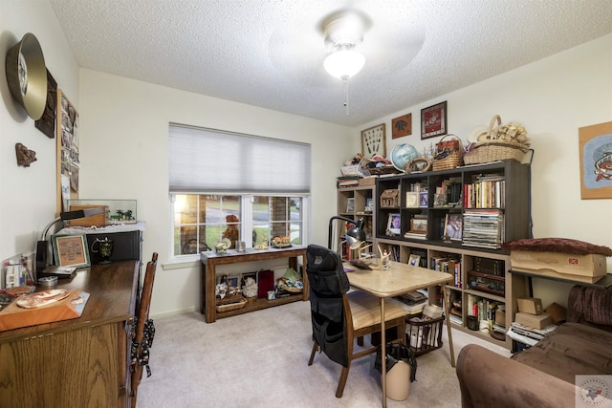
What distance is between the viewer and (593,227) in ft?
6.95

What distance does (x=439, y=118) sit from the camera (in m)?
3.17

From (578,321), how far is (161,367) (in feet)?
9.95

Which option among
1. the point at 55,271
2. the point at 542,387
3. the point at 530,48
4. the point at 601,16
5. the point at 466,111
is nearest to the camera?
the point at 542,387

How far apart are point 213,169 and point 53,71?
1.60 meters

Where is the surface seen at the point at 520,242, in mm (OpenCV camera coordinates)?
(1733, 309, 2121)

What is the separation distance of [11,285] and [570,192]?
378 cm

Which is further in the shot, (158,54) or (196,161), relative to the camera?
(196,161)

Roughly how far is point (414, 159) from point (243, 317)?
2700mm

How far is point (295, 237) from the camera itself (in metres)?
3.95

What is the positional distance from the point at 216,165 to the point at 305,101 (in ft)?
4.45

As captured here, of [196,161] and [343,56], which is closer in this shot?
[343,56]

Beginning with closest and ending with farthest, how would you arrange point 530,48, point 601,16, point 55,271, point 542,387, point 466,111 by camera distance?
1. point 542,387
2. point 55,271
3. point 601,16
4. point 530,48
5. point 466,111

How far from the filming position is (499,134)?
2336 mm

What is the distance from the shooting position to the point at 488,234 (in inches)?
95.2

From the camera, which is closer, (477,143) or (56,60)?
(56,60)

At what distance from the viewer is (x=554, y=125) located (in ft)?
7.59

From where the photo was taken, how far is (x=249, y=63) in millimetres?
2398

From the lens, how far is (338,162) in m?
4.23

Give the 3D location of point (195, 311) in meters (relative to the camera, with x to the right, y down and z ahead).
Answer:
(-1.27, 1.25, 3.03)

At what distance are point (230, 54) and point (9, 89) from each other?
147 cm

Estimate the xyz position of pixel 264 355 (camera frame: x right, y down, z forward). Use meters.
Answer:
(-0.34, 1.25, 2.15)

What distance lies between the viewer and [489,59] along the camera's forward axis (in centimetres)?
236
